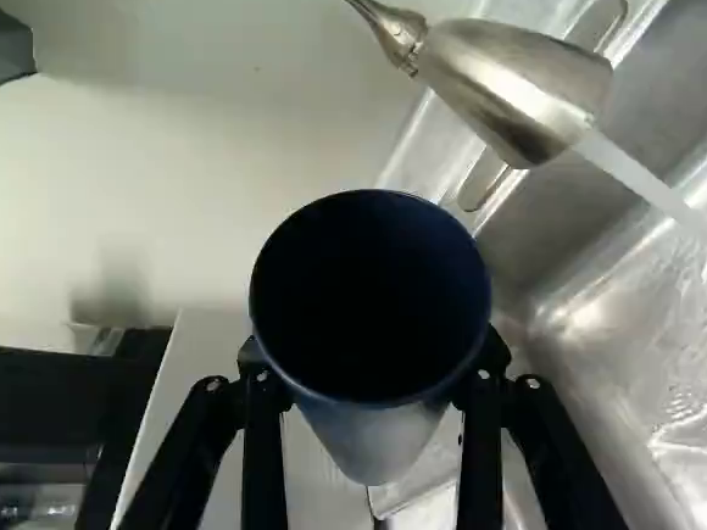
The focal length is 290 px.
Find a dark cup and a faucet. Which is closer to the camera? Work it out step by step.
Dark cup: pixel (326, 285), depth ≈ 15.2 cm
Faucet: pixel (528, 90), depth ≈ 11.7 cm
Comparison: 11.7 < 15.2
Closer: faucet
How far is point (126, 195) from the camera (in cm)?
41.6
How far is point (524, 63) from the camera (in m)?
0.116
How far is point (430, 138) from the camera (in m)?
0.422
